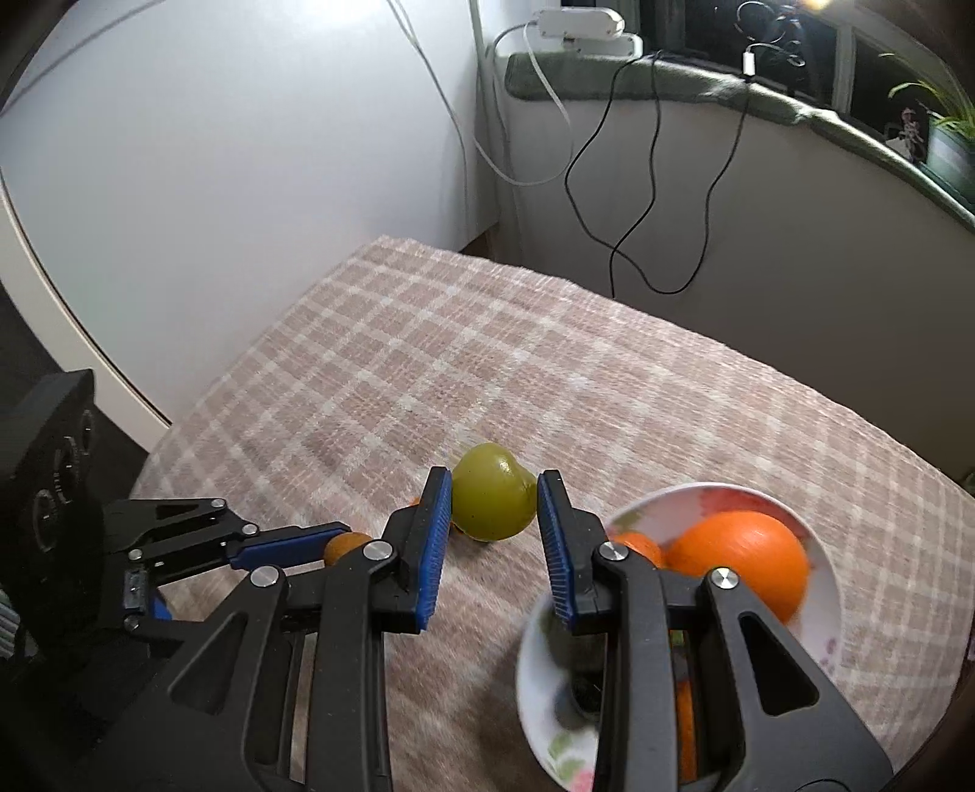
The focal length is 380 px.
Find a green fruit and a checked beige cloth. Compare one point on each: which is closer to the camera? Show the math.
Green fruit: pixel (492, 488), depth ≈ 11.8 cm
Checked beige cloth: pixel (421, 353), depth ≈ 29.3 cm
Compare the depths: 11.8 < 29.3
Closer to the camera: green fruit
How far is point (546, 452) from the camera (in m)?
0.23
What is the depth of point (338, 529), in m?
0.15
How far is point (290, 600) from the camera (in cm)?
6.2
